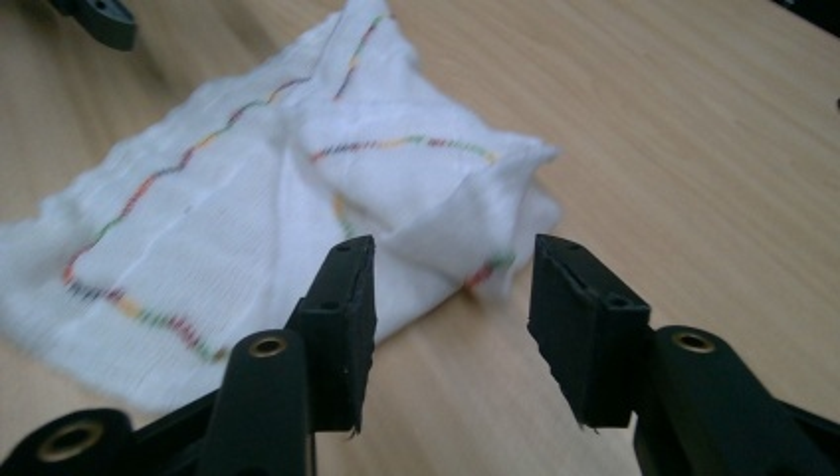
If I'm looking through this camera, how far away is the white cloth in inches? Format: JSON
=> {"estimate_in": 7.1}
